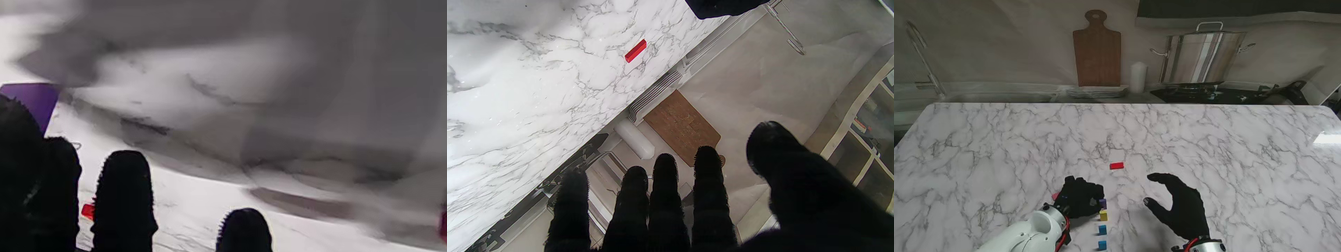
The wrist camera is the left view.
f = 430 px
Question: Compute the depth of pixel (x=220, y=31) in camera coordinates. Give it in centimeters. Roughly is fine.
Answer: 8

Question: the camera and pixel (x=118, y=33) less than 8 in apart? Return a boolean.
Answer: true

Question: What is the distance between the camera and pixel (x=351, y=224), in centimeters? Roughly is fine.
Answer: 15

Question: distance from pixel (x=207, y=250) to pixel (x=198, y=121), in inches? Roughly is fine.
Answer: 8

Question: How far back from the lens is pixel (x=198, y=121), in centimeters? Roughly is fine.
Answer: 11

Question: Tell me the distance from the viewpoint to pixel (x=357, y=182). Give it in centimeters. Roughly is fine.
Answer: 12

